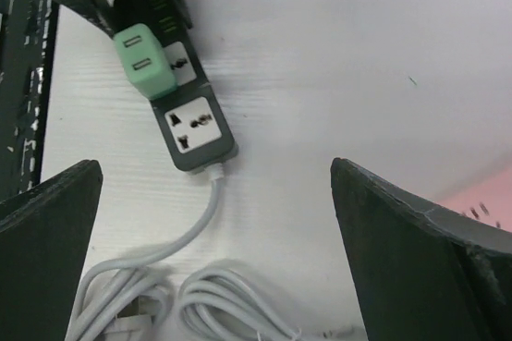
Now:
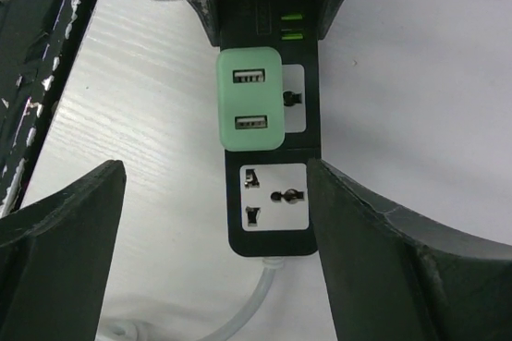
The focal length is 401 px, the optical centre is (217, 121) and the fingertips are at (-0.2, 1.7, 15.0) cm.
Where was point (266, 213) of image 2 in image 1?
[192, 137]
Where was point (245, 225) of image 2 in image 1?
[181, 149]
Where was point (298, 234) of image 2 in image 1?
[218, 143]
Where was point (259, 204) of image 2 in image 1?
[185, 133]
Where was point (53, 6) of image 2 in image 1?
[27, 78]
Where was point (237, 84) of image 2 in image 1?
[128, 48]
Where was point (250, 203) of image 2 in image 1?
[179, 134]
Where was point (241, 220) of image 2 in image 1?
[177, 147]
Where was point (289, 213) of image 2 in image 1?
[206, 131]
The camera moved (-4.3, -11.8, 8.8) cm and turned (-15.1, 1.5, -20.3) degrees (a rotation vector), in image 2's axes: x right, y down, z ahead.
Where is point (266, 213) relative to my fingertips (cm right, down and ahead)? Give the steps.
Same point in image 1: (192, 137)
Lens distortion: small
Without the rotation = (192, 137) rotated by (15.1, -1.5, 20.3) degrees = (196, 20)
Shift in y = 20 − 213 = -193 px
Pixels from centre = 20 − 121 = -101 px
Depth = (focal length × move down − pixels from centre × move ahead) / shift = (401 × (-11.8) − (-101) × 8.8) / (-193) = (-4731.8 − (-888.8)) / (-193) = -3843 / (-193) = 19.9 cm
Right of the camera = (x − centre x) × depth / focal length = (266 − 217) × 19.9 / 401 = 2.4 cm
Down from the camera = (y − centre y) × depth / focal length = (213 − 121) × 19.9 / 401 = 4.6 cm
From the fingertips = (right, down, depth) − fingertips = (2.4, 4.6, 19.9) − (-0.2, 1.7, 15.0) = (2.6, 2.9, 4.9) cm
Would closing now pinch that exact spot? no
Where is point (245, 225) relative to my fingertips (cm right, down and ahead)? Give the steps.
Same point in image 1: (181, 149)
Lens distortion: small
Without the rotation = (181, 149) rotated by (15.1, -1.5, 20.3) degrees = (181, 28)
Shift in y = 28 − 225 = -197 px
Pixels from centre = 28 − 121 = -93 px
Depth = (focal length × move down − pixels from centre × move ahead) / shift = (401 × (-11.8) − (-93) × 8.8) / (-197) = (-4731.8 − (-818.4)) / (-197) = -3913.4 / (-197) = 19.9 cm
Right of the camera = (x − centre x) × depth / focal length = (245 − 217) × 19.9 / 401 = 1.4 cm
Down from the camera = (y − centre y) × depth / focal length = (225 − 121) × 19.9 / 401 = 5.2 cm
From the fingertips = (right, down, depth) − fingertips = (1.4, 5.2, 19.9) − (-0.2, 1.7, 15.0) = (1.6, 3.5, 4.9) cm
Would closing now pinch that exact spot? no
